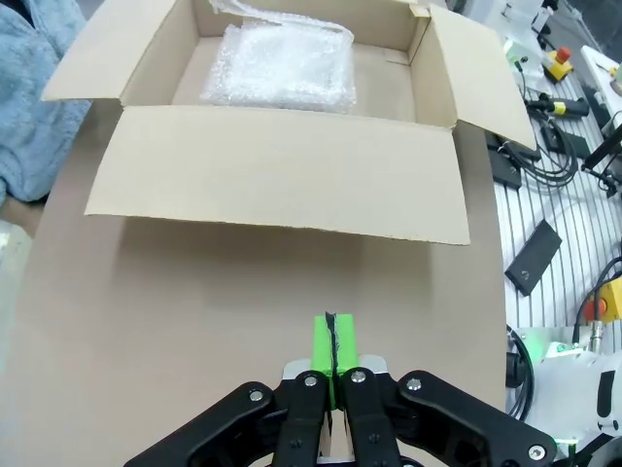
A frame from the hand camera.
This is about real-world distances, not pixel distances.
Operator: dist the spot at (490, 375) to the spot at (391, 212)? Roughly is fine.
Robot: 22 cm.
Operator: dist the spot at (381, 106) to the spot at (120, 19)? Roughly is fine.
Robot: 39 cm.
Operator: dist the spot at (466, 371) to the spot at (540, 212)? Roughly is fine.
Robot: 43 cm.
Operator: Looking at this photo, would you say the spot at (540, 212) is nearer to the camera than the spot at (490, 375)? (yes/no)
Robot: No.
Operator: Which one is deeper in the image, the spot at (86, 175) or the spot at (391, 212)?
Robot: The spot at (86, 175).
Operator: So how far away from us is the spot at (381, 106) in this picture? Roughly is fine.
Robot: 46 cm.
